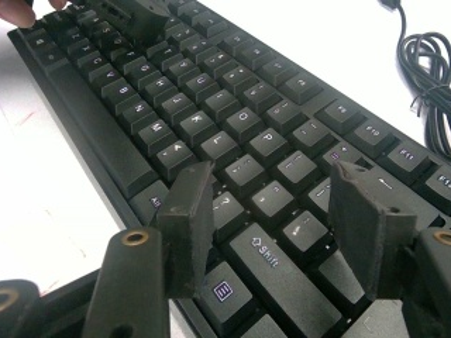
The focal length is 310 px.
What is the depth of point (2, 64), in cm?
22.7
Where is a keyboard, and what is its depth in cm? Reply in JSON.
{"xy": [171, 103], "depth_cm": 16.4}
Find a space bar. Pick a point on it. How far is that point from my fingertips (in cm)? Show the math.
Where the fingertips would meet: at (268, 186), depth ≈ 11.2 cm
Space bar: at (130, 171), depth ≈ 14.3 cm
Forward = object depth - fingertip depth = 14.3 - 11.2 = 3.1 cm
Right of the fingertips ≈ -6.2 cm
Down from the fingertips ≈ -0.5 cm
Distance = sqrt(forward^2 + right^2 + down^2) = sqrt(3.1^2 + (-6.2)^2 + (-0.5)^2) = 6.9 cm
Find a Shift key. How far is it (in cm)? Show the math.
Location: (300, 306)
Edge pixels: (266, 303), (300, 272)
Size in pixels = sqrt((300 - 266)^2 + (303 - 272)^2) = 46 px
True size ≈ 1.7 cm
Depth = focal length * true size / size in pixels = 310 * 1.7 / 46 = 11.5 cm
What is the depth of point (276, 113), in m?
0.155
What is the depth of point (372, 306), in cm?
10.7
